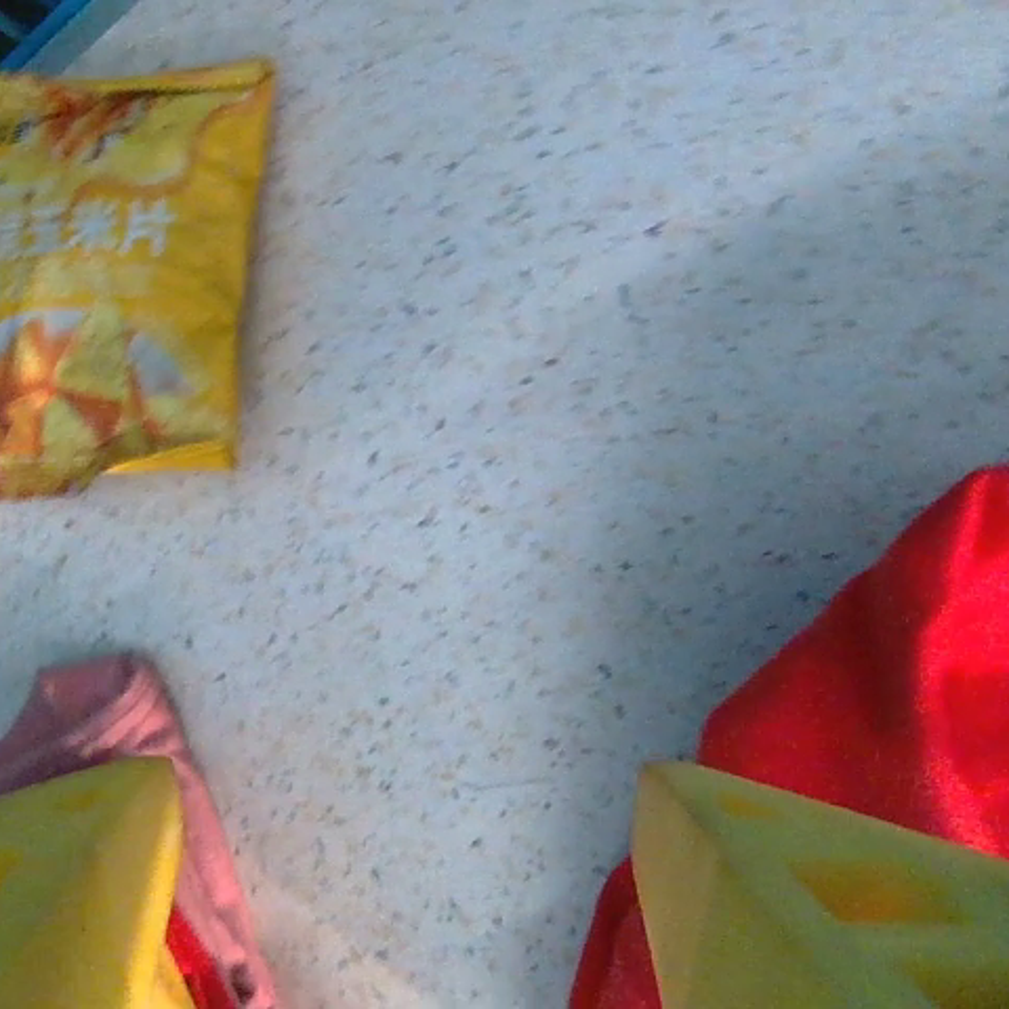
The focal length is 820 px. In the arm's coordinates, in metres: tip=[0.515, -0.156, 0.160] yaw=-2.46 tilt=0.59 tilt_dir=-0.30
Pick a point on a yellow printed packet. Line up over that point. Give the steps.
Yellow printed packet: pixel (106, 194)
Going straight down, the gripper lands at: (591, 631)
Error right in the picture ≈ -0.139 m
Error up in the picture ≈ 0.130 m
Picture right, in the arm's axes = (cos(yaw), sin(yaw)) = (cos(-2.46), sin(-2.46)) = (-0.777, -0.630)
Picture up, in the arm's axes = (-sin(yaw), cos(yaw)) = (0.630, -0.777)
Move = error right * picture right + error up * picture up = -0.139 * (-0.777, -0.630) + 0.130 * (0.630, -0.777) = (0.190, -0.013) m
New position = tip + move = (0.515, -0.156) + (0.190, -0.013) = (0.705, -0.169) m
Distance to move = sqrt(0.190^2 + (-0.013)^2) = 0.190 m
Lined up already (within 0.02 m)? 0.190 >= 0.02, so no
